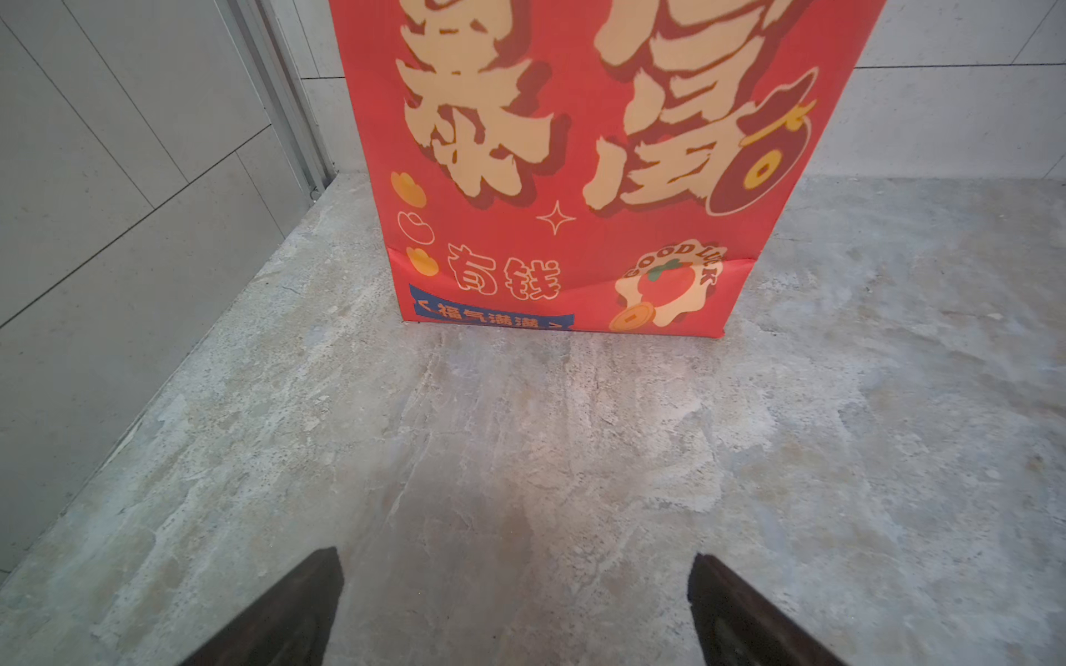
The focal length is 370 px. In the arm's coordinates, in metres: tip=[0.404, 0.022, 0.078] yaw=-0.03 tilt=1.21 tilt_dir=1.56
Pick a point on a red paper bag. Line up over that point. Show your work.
Red paper bag: pixel (590, 142)
Going straight down, the gripper lands at: (521, 620)
Gap right in the picture ≈ 0.036 m
Gap up in the picture ≈ 0.138 m
Picture right, in the arm's axes = (cos(yaw), sin(yaw)) = (cos(-0.03), sin(-0.03)) = (1.000, -0.030)
Picture up, in the arm's axes = (-sin(yaw), cos(yaw)) = (0.030, 1.000)
Move = gap right × picture right + gap up × picture up = 0.036 × (1.000, -0.030) + 0.138 × (0.030, 1.000) = (0.040, 0.137) m
Goal = tip + move = (0.404, 0.022) + (0.040, 0.137) = (0.444, 0.159) m
Distance to move = √(0.040² + 0.137²) = 0.143 m
Lined up to begin with (within 0.02 m)? 0.143 ≥ 0.02, so no
